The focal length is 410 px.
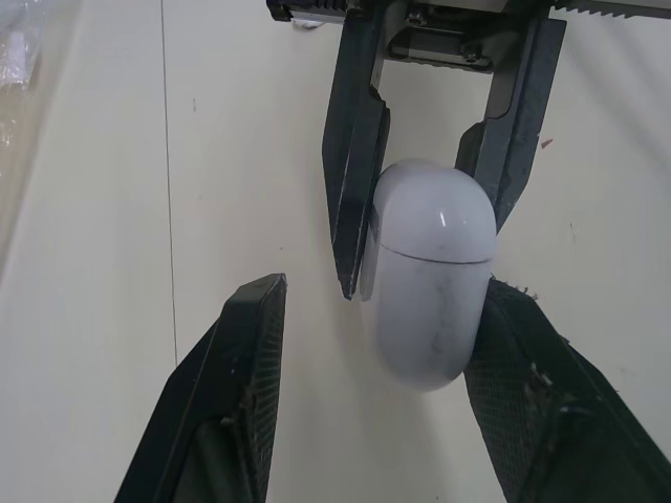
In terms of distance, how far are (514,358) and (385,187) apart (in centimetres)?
4.4

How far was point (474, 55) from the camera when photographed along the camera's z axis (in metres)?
0.117

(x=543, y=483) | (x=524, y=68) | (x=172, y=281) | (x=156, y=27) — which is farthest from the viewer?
(x=156, y=27)

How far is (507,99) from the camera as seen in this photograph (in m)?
0.101

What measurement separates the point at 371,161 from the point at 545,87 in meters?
0.046

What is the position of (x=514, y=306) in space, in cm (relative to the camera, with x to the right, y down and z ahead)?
(3.1, 1.0, 7.2)

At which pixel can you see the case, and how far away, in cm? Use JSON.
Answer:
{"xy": [430, 271], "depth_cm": 7.3}

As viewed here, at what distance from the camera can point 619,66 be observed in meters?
0.215

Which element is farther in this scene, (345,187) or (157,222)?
(157,222)

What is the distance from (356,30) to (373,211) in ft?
0.161

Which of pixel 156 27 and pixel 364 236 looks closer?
pixel 364 236

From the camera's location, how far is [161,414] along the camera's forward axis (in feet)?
0.204

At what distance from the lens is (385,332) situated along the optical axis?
0.078 meters

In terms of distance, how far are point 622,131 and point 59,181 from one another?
1.252ft

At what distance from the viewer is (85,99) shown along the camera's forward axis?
0.344m

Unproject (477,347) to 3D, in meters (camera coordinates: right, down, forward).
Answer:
(0.027, 0.019, 0.080)

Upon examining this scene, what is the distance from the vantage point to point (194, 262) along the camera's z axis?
263 mm

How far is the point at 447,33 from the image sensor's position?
11.8cm
